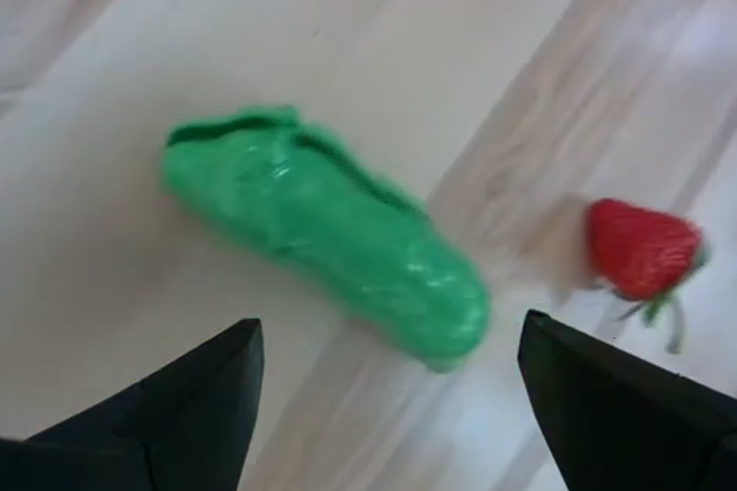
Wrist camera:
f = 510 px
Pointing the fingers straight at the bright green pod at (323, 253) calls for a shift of 14 millimetres left and 17 millimetres up.
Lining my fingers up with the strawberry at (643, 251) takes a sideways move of 83 millimetres right.
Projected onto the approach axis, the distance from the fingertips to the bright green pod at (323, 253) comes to 6 millimetres.
